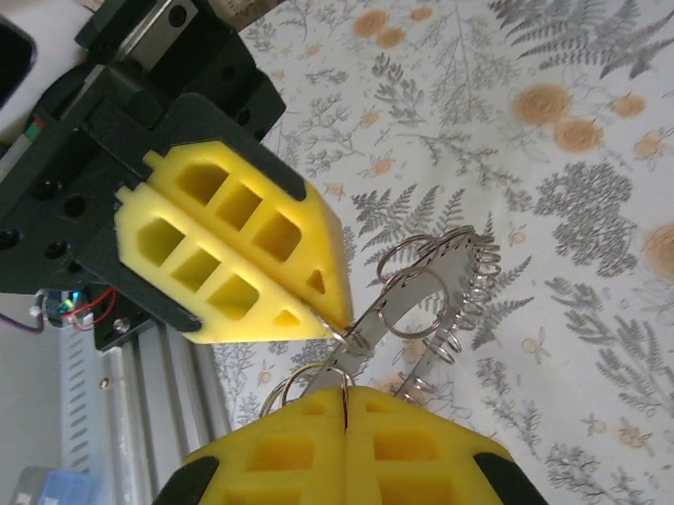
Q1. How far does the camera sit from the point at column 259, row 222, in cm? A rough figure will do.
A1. The point at column 259, row 222 has a depth from the camera of 10 cm.

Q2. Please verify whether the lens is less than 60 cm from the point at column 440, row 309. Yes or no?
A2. Yes

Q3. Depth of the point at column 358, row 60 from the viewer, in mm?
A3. From the lens, the point at column 358, row 60 is about 417 mm away.

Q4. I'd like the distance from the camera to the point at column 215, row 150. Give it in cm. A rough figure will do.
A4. Looking through the camera, the point at column 215, row 150 is about 10 cm away.

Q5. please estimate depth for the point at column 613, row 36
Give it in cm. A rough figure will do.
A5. Along the camera's viewing axis, the point at column 613, row 36 is 32 cm out.

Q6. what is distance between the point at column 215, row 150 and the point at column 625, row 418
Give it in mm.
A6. Going straight from the point at column 215, row 150 to the point at column 625, row 418 covers 241 mm.

